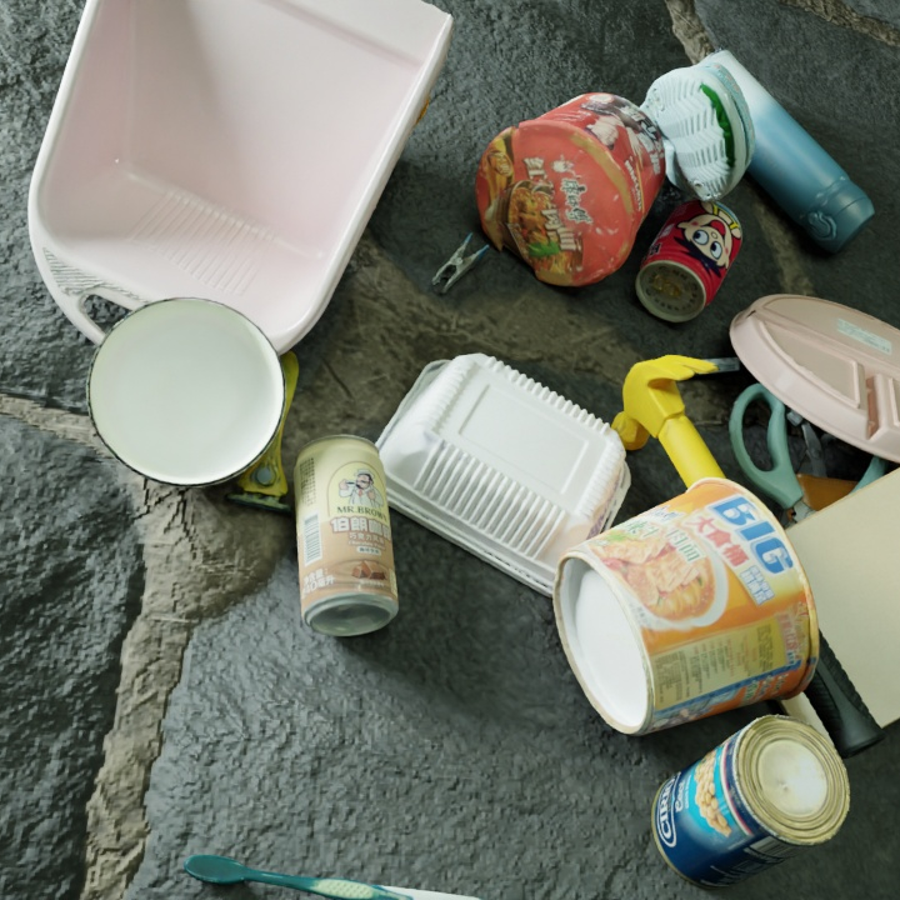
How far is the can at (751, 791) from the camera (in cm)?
68.2
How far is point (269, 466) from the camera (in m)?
0.751
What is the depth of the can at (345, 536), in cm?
71.7
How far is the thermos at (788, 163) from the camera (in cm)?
107.6
